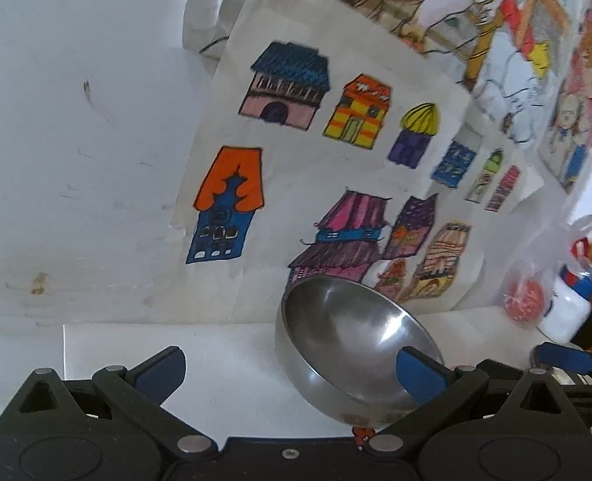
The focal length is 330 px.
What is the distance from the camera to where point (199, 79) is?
0.148 meters

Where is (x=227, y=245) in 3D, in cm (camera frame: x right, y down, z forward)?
(-4.4, 0.3, 21.0)

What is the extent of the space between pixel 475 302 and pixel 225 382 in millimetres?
396

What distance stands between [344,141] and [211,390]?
178 mm

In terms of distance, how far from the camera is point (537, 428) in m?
0.050

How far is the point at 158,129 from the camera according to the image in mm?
153

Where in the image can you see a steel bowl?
(344,328)

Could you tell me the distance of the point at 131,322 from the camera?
201 millimetres

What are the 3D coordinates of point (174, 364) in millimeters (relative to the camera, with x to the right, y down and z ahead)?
(-47, 47, 114)

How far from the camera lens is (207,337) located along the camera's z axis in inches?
8.59

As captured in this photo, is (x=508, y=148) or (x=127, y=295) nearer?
(x=127, y=295)

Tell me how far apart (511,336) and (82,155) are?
535 mm

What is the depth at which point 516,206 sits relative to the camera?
357mm

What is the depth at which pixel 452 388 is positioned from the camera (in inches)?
3.05

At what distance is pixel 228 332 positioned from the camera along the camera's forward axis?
23.0 cm

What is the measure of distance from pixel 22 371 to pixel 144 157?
0.200 metres

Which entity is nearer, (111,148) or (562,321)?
(111,148)

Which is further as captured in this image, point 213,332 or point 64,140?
point 213,332
